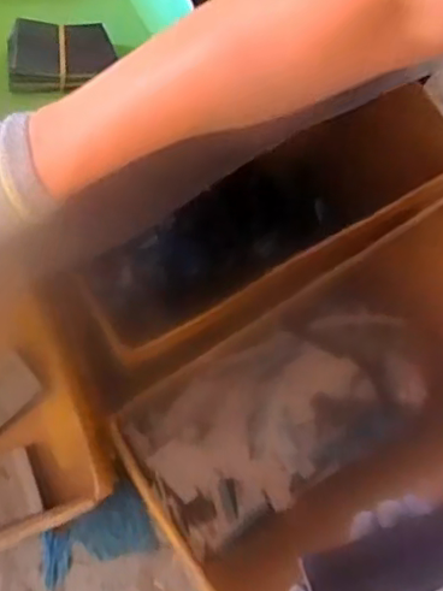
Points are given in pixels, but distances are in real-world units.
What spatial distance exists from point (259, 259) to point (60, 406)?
54.7 cm

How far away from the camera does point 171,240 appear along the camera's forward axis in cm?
127.3

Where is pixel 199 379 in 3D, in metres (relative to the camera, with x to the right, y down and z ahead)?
(-0.043, 0.143, 1.267)

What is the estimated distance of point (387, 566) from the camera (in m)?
0.488

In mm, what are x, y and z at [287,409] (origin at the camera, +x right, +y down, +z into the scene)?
(107, 191, 1276)

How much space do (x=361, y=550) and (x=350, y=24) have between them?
33.2 centimetres

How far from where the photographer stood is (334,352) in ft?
4.380

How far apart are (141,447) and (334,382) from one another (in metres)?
0.350

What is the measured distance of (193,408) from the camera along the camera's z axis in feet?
4.125

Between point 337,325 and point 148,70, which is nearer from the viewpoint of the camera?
point 148,70

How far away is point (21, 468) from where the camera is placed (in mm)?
883

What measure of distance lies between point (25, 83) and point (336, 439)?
0.870m

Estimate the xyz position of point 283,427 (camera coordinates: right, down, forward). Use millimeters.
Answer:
(100, 221, 1270)

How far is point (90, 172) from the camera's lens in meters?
0.411

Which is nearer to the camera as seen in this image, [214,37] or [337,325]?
[214,37]

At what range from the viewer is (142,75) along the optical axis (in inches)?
15.56

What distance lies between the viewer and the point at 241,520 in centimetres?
121.5

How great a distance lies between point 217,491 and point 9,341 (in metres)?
0.505

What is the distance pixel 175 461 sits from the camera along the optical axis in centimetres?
123.5

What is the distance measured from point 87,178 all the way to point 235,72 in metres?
0.106
